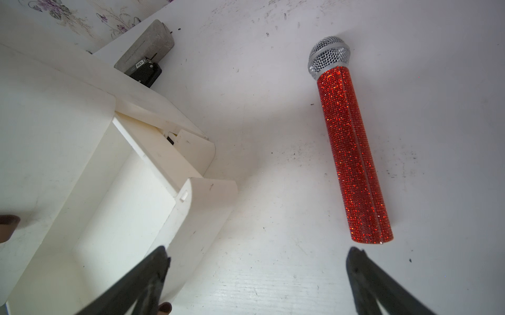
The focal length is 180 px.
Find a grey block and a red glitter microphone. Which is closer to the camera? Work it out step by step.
Grey block: pixel (155, 42), depth ≈ 39.3 cm
Red glitter microphone: pixel (330, 54), depth ≈ 21.3 cm
Comparison: 21.3 < 39.3
Answer: red glitter microphone
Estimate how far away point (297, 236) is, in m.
0.233
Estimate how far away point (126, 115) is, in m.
0.196
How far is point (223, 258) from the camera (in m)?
0.268
